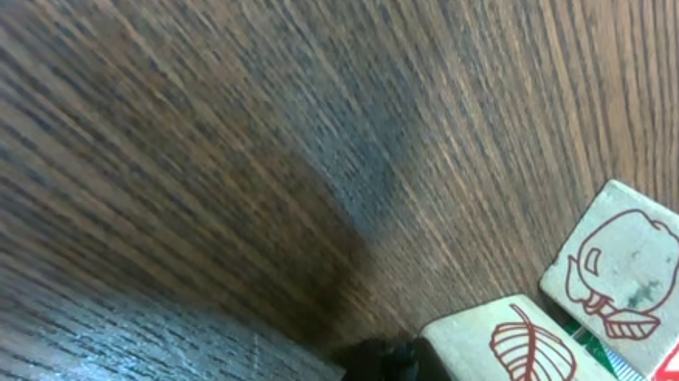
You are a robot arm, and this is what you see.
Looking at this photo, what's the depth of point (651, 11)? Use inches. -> Roughly 3.3 in from the viewpoint.
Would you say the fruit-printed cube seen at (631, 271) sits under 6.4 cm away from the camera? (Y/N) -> N
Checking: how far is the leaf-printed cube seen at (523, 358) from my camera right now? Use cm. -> Roughly 8.9 cm.
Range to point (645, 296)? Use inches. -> I'd estimate 3.6 in.
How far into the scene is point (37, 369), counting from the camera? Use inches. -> Looks like 2.6 in.
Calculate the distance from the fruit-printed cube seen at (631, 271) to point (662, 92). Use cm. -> My estimate is 3.8 cm.
